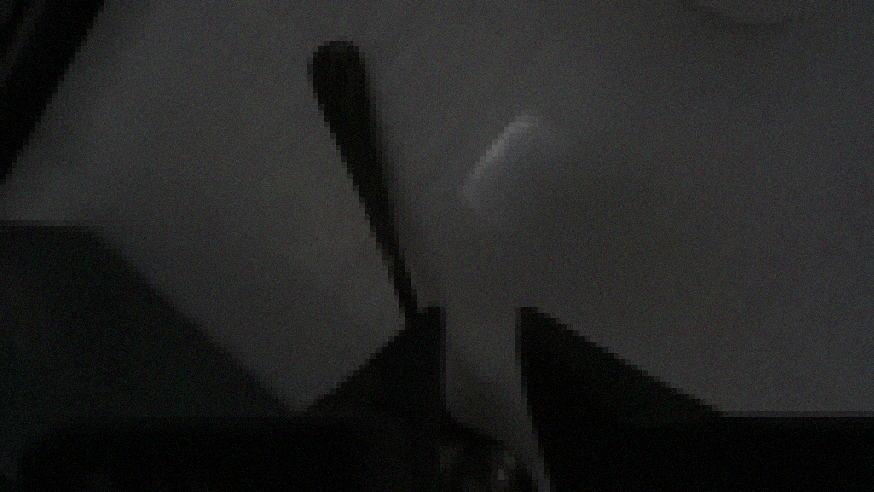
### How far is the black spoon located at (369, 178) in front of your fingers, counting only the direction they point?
About 62 mm

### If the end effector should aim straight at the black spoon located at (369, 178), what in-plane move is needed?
Left 36 mm, then up 25 mm

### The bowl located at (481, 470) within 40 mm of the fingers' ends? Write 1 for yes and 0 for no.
0

